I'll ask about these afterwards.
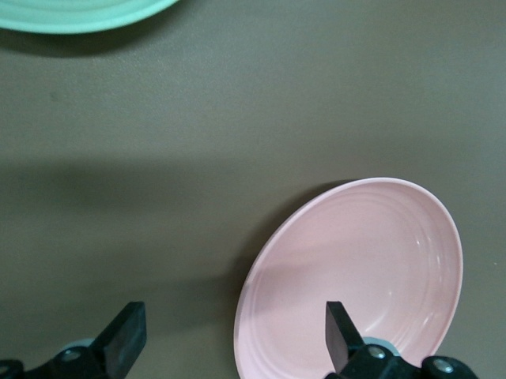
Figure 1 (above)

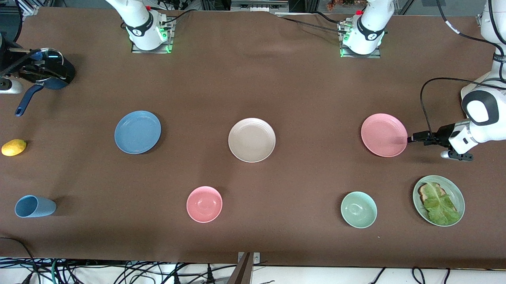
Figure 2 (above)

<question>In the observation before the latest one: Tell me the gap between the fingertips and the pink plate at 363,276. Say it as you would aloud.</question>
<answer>One hundred twenty-eight millimetres</answer>
